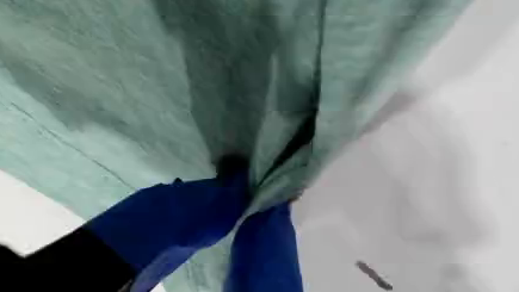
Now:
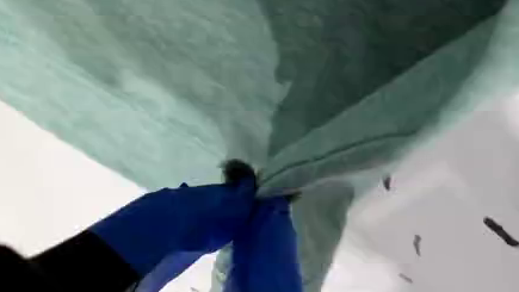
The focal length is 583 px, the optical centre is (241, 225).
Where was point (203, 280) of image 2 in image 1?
out of view
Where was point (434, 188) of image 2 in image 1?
[310, 231]
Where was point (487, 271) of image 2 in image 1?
out of view
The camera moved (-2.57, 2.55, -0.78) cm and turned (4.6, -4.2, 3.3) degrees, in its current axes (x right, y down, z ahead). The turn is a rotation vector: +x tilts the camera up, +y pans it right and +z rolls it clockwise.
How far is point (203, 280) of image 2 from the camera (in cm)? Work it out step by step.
In image 1: out of view, so can't triangulate
Estimated depth: about 23.7 cm
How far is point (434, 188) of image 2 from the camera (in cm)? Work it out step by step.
In image 1: (310, 231)
Lens distortion: small
Without the rotation = (310, 231) rotated by (-4.6, 4.2, -3.3) degrees = (356, 273)
Disparity in y = 273 - 188 = 85 px
Pixels from centre = 273 - 225 = 48 px
Depth = (focal length * move down - pixels from centre * move ahead) / disparity = (583 * 2.55 - 48 * (-0.78)) / 85 = (1486.65 - (-37.44)) / 85 = 1524.09 / 85 = 17.9 cm
